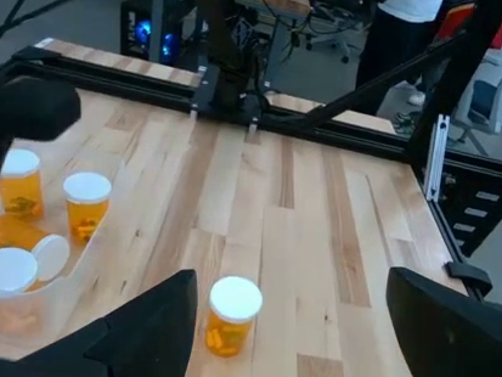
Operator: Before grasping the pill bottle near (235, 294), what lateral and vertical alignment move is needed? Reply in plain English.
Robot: Correction is 33 mm left and 122 mm down.
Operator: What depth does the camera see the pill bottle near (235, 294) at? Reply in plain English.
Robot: About 338 mm from the camera.
